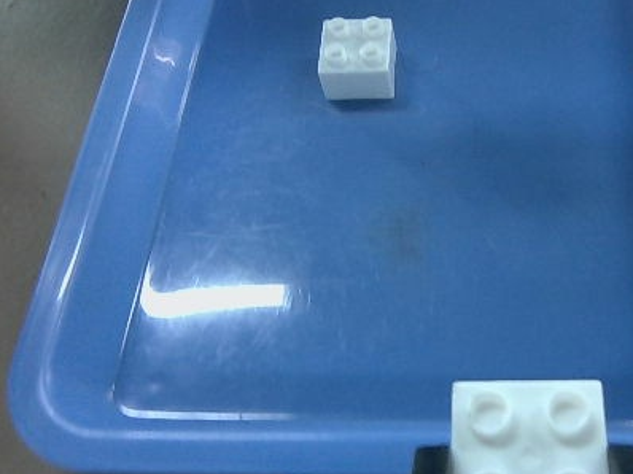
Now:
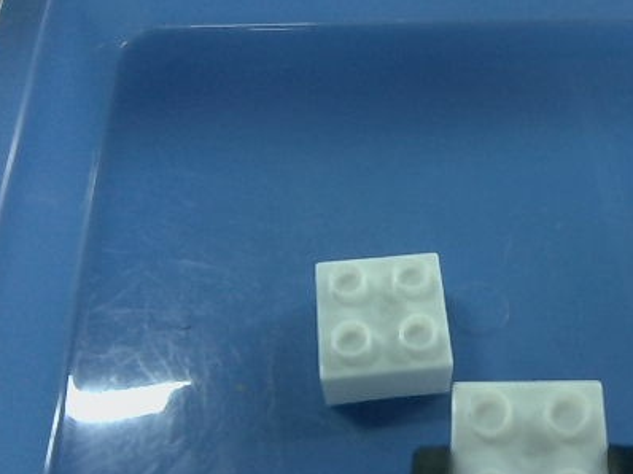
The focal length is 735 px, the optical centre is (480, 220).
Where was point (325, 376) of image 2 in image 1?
[321, 73]
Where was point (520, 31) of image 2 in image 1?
out of view
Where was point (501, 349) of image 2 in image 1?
[429, 82]
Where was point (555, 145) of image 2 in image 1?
out of view
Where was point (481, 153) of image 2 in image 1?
out of view
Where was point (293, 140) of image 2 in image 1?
out of view
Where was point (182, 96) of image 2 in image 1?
out of view
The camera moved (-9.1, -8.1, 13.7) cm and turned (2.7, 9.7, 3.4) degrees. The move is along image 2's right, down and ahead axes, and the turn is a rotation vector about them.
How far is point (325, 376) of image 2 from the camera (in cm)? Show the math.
Same point in image 1: (321, 73)
Lens distortion: small
Without the rotation = (321, 73) rotated by (-2.7, -9.7, -3.4) degrees = (178, 116)
Parallax in y = 116 − 376 = -260 px
Pixels from centre = 116 − 220 = -104 px
Depth = (focal length × move down − pixels from centre × move ahead) ÷ parallax = (735 × (-8.1) − (-104) × 13.7) ÷ (-260) = (-5953.5 − (-1424.8)) ÷ (-260) = -4528.7 ÷ (-260) = 17.4 cm
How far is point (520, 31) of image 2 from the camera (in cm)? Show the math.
Same point in image 1: out of view, so can't triangulate
Depth by eye ≈ 27.0 cm
